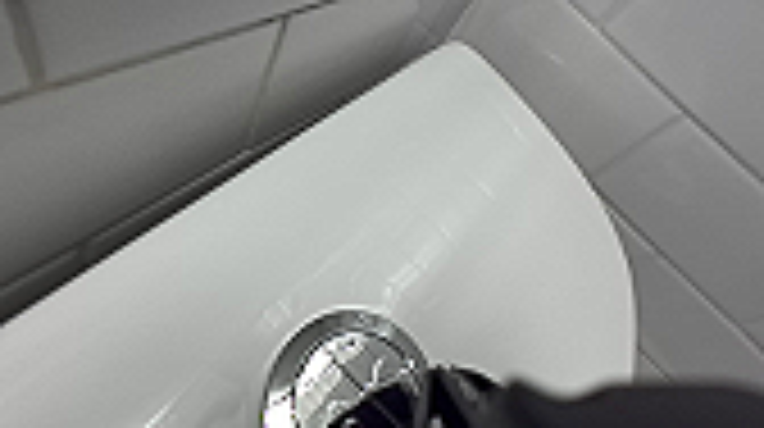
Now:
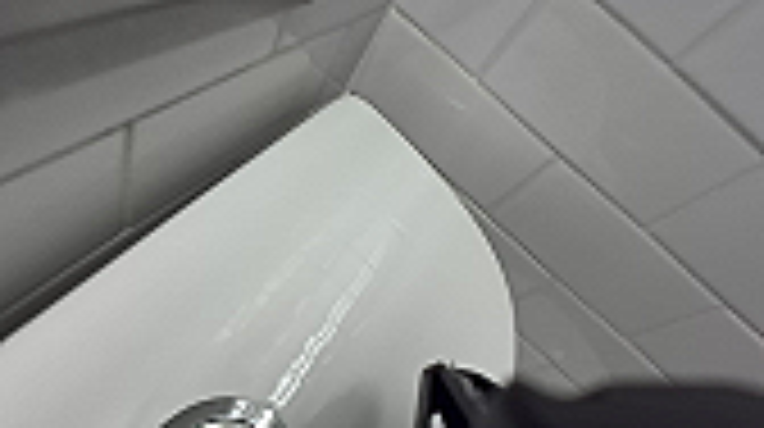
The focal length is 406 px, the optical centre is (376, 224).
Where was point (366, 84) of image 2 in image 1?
[471, 32]
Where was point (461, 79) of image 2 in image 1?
[579, 28]
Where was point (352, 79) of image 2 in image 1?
[456, 28]
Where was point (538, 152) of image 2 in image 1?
[661, 108]
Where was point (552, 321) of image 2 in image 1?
[649, 300]
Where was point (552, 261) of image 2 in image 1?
[659, 233]
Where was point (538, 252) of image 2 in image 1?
[643, 223]
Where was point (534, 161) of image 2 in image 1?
[654, 119]
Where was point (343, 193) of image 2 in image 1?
[455, 134]
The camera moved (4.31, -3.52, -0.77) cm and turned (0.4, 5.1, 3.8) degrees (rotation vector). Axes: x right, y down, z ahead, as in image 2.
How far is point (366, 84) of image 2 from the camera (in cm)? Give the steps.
In image 1: (471, 32)
Lens distortion: small
Corrected for the turn = (471, 32) rotated by (-0.4, -5.1, -3.8) degrees = (421, 34)
Disparity in x = 421 - 366 = 55 px
Pixels from centre = 421 - 376 = 45 px
Depth = (focal length · move right - pixels from centre · move ahead) / disparity = (406 · 4.31 - 45 · (-0.77)) / 55 = (1749.86 - (-34.65)) / 55 = 1784.51 / 55 = 32.4 cm
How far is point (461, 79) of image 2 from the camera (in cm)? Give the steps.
In image 1: (579, 28)
Lens distortion: small
Corrected for the turn = (579, 28) rotated by (-0.4, -5.1, -3.8) degrees = (523, 27)
Disparity in x = 523 - 461 = 62 px
Pixels from centre = 523 - 376 = 147 px
Depth = (focal length · move right - pixels from centre · move ahead) / disparity = (406 · 4.31 - 147 · (-0.77)) / 62 = (1749.86 - (-113.19)) / 62 = 1863.05 / 62 = 30.0 cm
